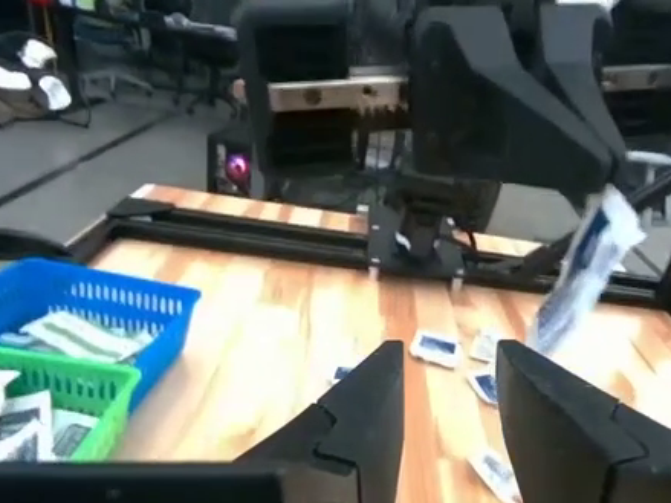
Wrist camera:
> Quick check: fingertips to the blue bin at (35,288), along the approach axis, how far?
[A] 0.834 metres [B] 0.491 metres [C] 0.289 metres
C
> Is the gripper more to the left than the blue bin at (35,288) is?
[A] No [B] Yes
A
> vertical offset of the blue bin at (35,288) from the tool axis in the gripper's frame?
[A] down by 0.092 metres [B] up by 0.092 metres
A
